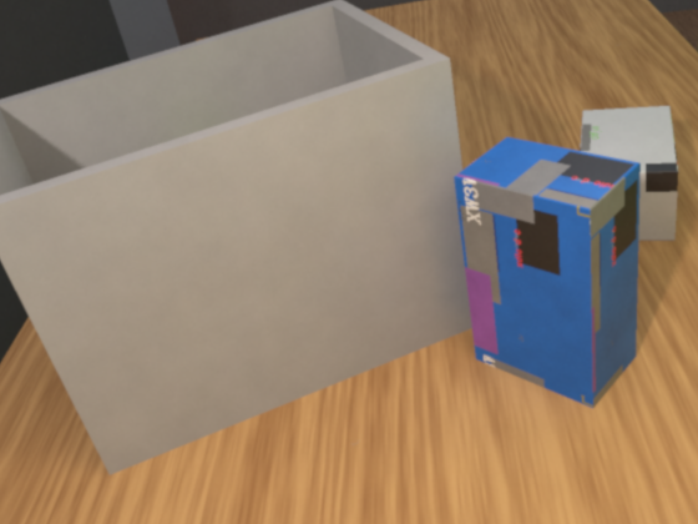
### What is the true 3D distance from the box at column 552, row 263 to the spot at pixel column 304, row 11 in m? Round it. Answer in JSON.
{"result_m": 0.31}

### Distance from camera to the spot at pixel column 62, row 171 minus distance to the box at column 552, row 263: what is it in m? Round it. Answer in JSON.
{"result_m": 0.15}

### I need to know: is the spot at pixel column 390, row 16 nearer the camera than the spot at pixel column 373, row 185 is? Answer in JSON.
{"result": false}

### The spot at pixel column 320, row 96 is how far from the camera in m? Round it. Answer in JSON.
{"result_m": 0.50}

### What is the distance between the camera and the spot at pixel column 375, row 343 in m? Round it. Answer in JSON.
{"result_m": 0.60}

